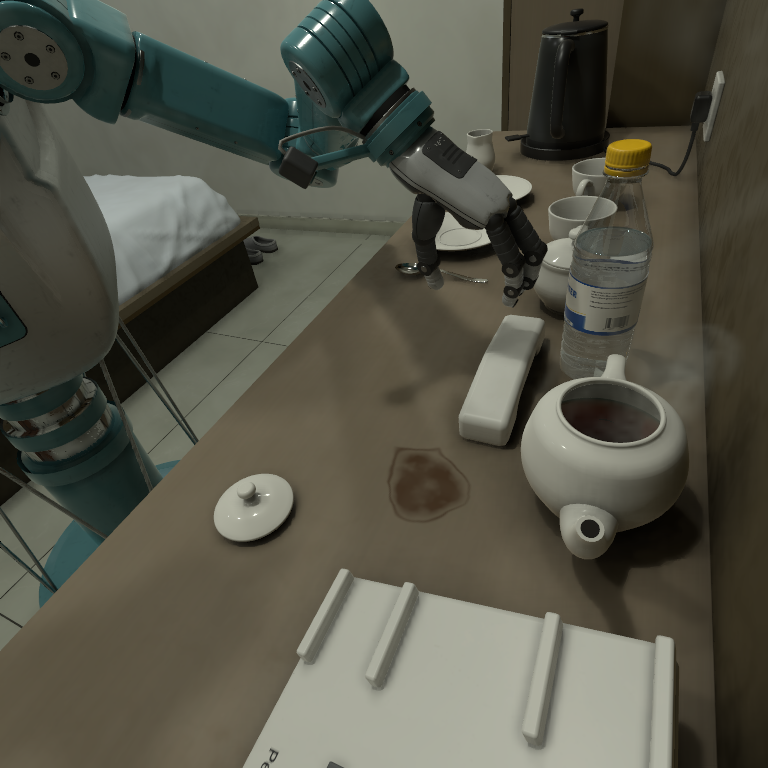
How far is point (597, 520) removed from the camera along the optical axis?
271mm

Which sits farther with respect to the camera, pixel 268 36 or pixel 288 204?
pixel 288 204

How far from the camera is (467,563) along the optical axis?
36.3cm

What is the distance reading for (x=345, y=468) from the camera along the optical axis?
449 millimetres

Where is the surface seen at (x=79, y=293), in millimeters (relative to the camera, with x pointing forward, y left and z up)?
(594, 368, 109)

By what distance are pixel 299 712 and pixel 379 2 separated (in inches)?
98.19

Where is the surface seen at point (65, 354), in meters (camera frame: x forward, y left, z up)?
(0.618, 0.400, 0.037)

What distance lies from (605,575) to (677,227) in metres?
0.59

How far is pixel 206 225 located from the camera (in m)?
2.02

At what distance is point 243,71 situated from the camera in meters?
2.47

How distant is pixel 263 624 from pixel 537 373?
34.8 centimetres

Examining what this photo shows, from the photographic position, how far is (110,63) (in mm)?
478

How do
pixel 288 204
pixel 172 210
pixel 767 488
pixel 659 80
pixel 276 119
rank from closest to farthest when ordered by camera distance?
pixel 767 488 → pixel 276 119 → pixel 659 80 → pixel 172 210 → pixel 288 204

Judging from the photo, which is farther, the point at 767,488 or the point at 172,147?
the point at 172,147

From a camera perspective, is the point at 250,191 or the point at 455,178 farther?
the point at 250,191

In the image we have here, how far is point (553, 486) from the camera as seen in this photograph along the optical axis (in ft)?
1.10

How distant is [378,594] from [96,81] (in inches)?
21.48

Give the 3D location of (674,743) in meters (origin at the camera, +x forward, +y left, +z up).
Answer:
(0.205, -0.121, -0.150)

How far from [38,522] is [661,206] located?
1751 millimetres

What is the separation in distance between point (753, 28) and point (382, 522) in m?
0.72

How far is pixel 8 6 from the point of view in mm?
418

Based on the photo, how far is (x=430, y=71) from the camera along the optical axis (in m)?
2.12

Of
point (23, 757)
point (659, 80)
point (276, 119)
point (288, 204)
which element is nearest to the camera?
point (23, 757)
